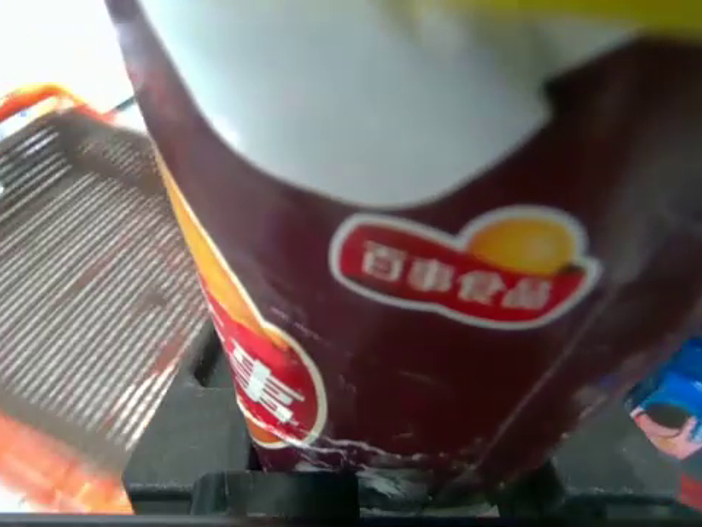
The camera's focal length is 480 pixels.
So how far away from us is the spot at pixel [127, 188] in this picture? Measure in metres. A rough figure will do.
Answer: 0.63 m
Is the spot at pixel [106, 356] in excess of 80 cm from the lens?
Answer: no
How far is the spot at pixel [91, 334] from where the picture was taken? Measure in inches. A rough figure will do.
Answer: 20 in
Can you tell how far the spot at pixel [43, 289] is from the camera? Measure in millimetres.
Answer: 538 mm
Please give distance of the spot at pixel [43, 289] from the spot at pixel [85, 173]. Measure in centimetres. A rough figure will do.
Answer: 18 cm
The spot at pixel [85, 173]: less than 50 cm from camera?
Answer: no
